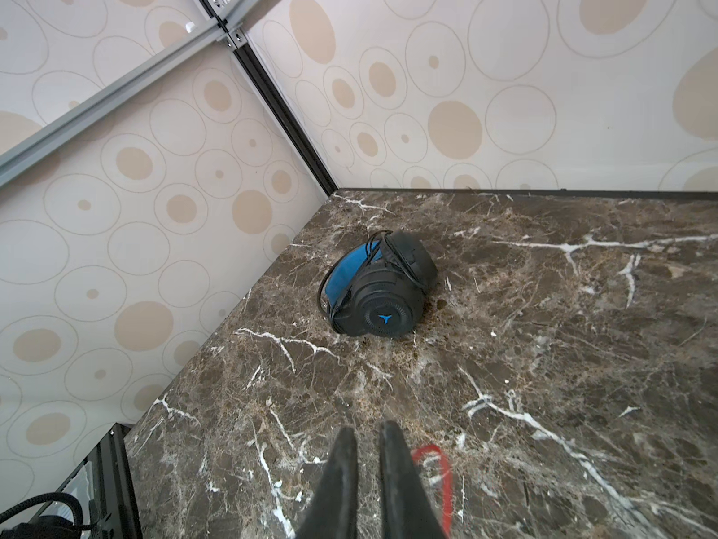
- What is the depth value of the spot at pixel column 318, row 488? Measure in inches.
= 3
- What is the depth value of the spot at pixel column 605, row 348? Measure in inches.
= 12
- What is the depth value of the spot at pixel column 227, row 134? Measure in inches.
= 28
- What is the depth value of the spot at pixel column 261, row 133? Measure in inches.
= 30
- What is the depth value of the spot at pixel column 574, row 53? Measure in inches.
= 14
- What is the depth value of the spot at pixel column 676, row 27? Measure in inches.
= 11
